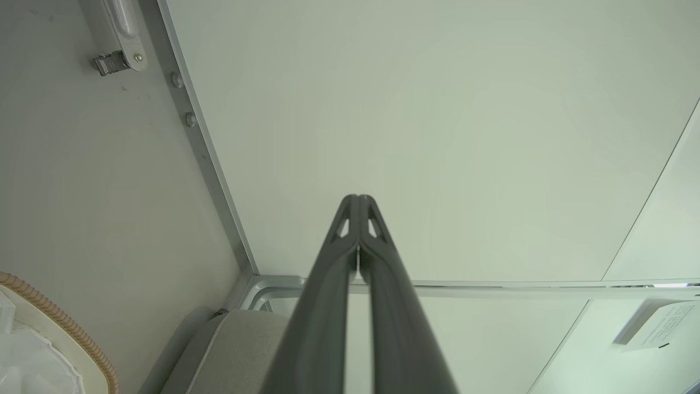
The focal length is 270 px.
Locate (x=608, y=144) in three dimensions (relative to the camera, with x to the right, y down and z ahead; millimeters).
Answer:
(566, -93, 565)

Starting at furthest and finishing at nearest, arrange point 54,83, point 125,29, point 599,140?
point 599,140
point 125,29
point 54,83

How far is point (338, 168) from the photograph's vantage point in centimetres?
69.0

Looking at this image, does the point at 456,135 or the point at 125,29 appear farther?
the point at 456,135

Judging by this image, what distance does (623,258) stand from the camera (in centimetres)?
72.7

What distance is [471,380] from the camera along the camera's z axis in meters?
1.169

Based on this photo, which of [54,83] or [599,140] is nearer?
[54,83]

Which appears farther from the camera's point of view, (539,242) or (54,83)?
(539,242)

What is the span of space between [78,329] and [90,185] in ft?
0.876

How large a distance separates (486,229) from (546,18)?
19.61 inches

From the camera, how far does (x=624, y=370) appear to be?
3.379 feet

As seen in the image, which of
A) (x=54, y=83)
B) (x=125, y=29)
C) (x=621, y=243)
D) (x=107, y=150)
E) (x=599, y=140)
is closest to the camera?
(x=54, y=83)

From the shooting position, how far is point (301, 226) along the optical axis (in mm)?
810

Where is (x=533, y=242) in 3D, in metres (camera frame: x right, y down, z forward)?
(0.511, 0.156, 0.738)

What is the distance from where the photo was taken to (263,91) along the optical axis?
1.978 ft

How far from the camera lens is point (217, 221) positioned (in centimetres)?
83.6

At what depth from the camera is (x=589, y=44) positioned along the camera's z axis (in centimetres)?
47.4

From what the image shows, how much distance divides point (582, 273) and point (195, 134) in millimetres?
1208

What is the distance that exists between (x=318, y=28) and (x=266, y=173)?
37.6 centimetres

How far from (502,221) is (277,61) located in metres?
0.685

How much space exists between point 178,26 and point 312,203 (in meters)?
0.508

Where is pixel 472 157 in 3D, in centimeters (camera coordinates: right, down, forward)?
(28.6, -6.8, 62.6)

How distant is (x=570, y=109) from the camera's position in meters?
0.539
